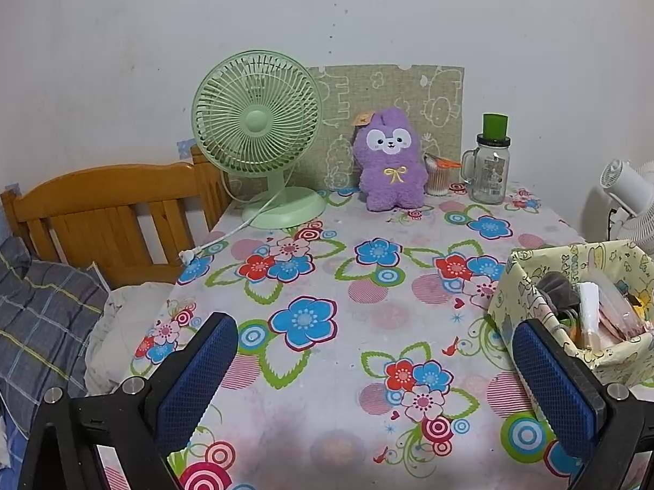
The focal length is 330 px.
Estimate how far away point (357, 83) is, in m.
0.69
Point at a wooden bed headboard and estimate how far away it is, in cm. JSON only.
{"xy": [89, 207], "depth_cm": 67.9}
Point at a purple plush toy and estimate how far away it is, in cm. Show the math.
Location: (395, 176)
Endpoints: (362, 168), (421, 153)
Apparent size = √((421 − 362)² + (168 − 153)²) = 61 px
True size ≈ 12.5 cm
Distance from the camera = focal length × true size ÷ apparent size = 330 × 12.5 ÷ 61 = 67.6 cm
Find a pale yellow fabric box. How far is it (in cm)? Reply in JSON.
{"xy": [634, 361], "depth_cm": 20.4}
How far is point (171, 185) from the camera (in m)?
0.69
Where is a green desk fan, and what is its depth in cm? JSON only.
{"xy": [257, 108], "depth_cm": 46.8}
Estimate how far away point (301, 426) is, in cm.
25.8
